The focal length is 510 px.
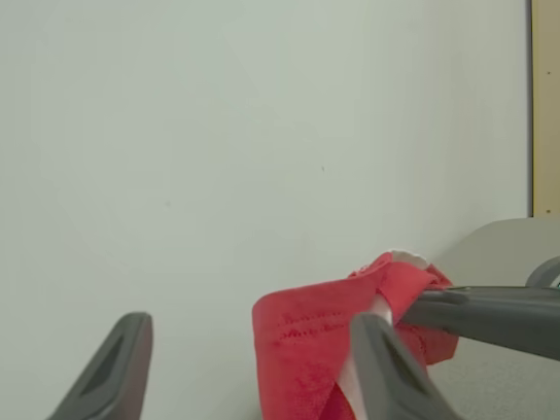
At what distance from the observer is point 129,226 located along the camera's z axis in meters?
0.55

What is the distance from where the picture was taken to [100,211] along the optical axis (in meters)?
0.52

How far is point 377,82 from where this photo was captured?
36.06 inches

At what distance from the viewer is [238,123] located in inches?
26.38

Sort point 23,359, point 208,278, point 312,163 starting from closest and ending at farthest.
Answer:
point 23,359 < point 208,278 < point 312,163

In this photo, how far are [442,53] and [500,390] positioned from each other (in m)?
0.80

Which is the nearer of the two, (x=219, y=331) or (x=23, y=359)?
(x=23, y=359)

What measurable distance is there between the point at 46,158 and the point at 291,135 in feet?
1.20

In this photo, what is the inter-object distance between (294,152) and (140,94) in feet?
0.88

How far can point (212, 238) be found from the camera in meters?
0.64

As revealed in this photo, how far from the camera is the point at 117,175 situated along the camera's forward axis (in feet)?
1.76

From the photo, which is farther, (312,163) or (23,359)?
(312,163)

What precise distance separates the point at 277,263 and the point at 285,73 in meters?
0.27

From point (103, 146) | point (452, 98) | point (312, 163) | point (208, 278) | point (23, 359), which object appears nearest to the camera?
point (23, 359)

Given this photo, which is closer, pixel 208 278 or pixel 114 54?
pixel 114 54

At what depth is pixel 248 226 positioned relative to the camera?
0.69 m

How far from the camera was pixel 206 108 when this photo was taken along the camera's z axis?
629 millimetres

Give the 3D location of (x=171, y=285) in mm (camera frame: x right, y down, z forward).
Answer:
(-128, 91, 590)

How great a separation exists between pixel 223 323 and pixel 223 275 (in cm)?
6.4

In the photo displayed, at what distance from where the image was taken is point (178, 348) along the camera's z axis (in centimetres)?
59.7

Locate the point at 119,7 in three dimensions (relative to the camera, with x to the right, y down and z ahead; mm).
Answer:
(-166, -209, 535)

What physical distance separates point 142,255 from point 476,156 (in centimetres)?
101.3

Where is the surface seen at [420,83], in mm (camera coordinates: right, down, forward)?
(282, -251, 1050)
